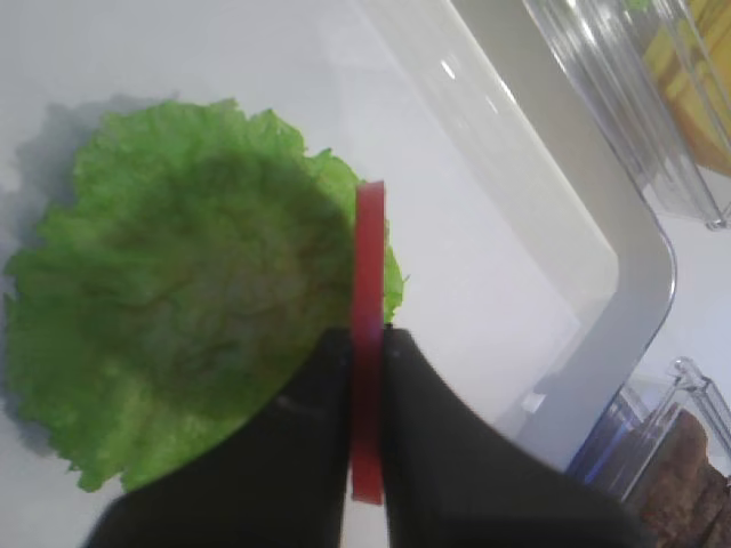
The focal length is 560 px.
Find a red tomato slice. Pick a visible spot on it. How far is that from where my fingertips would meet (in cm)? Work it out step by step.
Where the fingertips would meet: at (366, 370), depth ≈ 12.2 cm
Red tomato slice: at (368, 344), depth ≈ 11.0 cm
Forward = object depth − fingertip depth = 11.0 − 12.2 = -1.2 cm
Right of the fingertips ≈ 0.0 cm
Down from the fingertips ≈ -0.8 cm
Total distance = √(forward² + right² + down²) = √((-1.2)² + 0.0² + (-0.8)²) = 1.4 cm
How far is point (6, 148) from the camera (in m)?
0.15
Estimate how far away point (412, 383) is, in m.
0.09
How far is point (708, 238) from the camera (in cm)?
32.5
